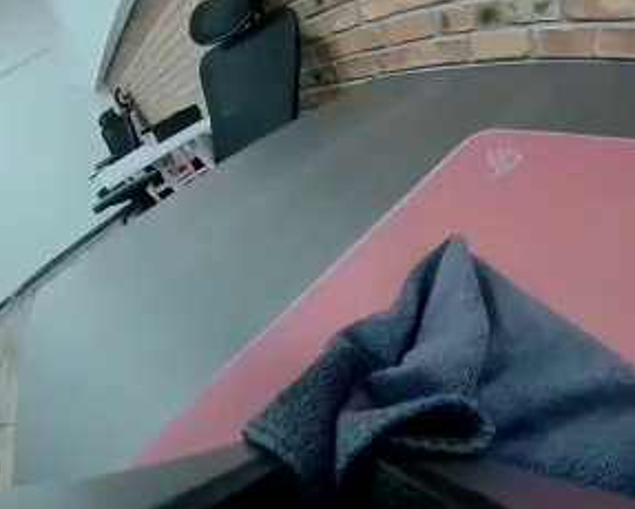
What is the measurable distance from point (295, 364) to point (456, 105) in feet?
1.251

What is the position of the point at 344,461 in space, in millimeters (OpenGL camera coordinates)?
(7, -59, -86)

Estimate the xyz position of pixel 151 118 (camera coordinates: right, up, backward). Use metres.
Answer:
(-1.316, 1.077, -2.407)

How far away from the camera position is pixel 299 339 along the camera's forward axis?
17.7 cm

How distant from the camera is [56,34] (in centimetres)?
268.8

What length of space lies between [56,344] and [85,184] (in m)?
4.167

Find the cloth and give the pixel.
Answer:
(512, 388)

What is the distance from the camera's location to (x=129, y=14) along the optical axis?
147.0 cm

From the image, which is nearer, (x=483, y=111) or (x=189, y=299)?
(x=189, y=299)

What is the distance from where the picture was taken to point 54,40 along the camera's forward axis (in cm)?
277.3

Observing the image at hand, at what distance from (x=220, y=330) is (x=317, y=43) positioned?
0.838 metres

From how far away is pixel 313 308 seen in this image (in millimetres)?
193

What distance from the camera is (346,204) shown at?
28.0 cm

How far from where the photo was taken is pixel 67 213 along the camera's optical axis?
3.513m

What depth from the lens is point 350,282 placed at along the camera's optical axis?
0.199 m

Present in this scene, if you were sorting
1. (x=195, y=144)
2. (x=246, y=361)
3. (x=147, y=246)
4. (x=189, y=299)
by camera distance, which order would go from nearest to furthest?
1. (x=246, y=361)
2. (x=189, y=299)
3. (x=147, y=246)
4. (x=195, y=144)

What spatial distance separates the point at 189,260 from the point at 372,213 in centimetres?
17.9

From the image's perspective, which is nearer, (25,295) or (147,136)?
(147,136)
